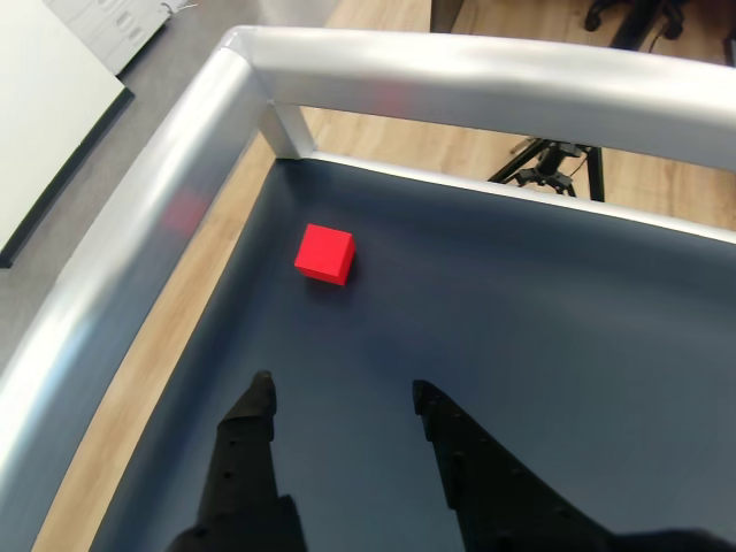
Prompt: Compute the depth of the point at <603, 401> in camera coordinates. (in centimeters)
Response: 19.1 cm.

